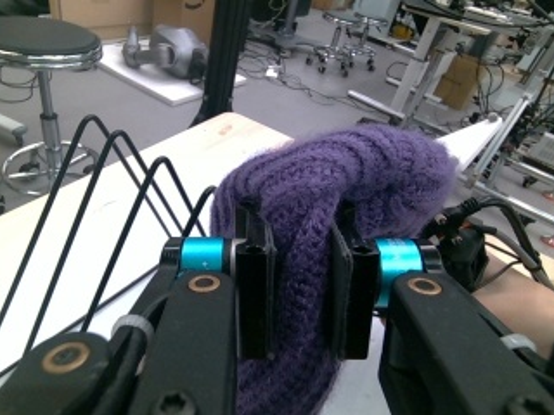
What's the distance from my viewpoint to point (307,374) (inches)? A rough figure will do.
It's roughly 4 inches from the lens.
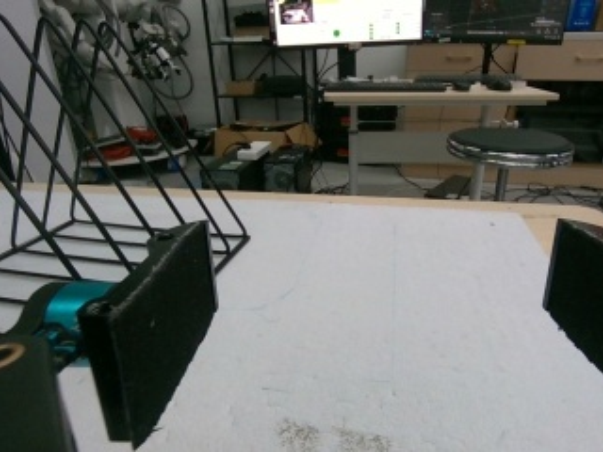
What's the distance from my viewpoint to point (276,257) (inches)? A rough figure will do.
It's roughly 13 inches from the lens.
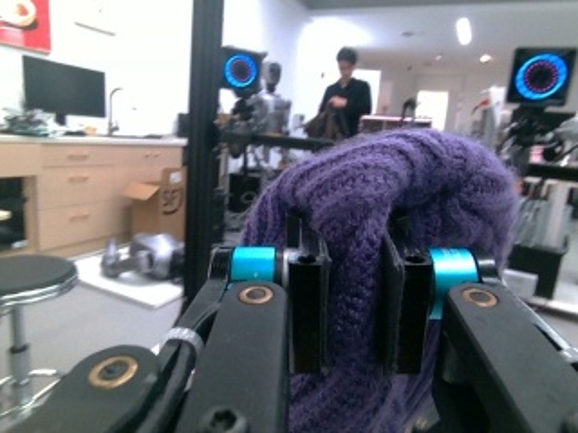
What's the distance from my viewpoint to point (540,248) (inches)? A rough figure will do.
It's roughly 102 inches from the lens.
